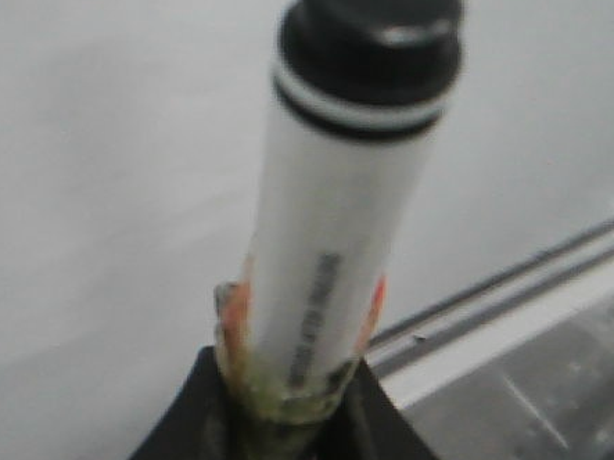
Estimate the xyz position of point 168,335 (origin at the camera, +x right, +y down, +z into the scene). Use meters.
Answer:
(-0.031, 0.024, 0.153)

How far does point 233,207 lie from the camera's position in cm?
13.3

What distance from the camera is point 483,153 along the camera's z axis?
17.0 centimetres

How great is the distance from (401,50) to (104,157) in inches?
2.67

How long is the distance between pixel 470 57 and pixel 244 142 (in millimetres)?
52

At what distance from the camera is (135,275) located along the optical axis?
13.2cm

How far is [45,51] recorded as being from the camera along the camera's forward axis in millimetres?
90

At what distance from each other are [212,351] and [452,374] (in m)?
0.179

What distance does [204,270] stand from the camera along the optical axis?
143 millimetres

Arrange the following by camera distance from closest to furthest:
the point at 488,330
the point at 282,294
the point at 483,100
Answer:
1. the point at 282,294
2. the point at 483,100
3. the point at 488,330

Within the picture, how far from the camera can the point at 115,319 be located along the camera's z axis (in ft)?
0.454

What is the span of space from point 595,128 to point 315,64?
0.162 m

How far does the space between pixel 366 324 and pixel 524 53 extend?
8.8 cm

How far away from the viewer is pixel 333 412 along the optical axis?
9.5cm

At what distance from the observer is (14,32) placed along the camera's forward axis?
0.086 m

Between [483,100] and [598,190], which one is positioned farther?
[598,190]

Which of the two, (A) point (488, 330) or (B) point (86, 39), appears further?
(A) point (488, 330)

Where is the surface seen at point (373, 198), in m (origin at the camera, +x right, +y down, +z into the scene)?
(0.006, -0.003, 0.065)

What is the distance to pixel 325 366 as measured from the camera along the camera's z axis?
89 mm

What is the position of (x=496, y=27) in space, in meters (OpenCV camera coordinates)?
(0.038, -0.041, 0.137)

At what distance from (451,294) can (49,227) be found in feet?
0.475

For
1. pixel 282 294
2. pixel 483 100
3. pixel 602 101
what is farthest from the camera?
pixel 602 101

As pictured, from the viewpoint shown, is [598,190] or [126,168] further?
[598,190]
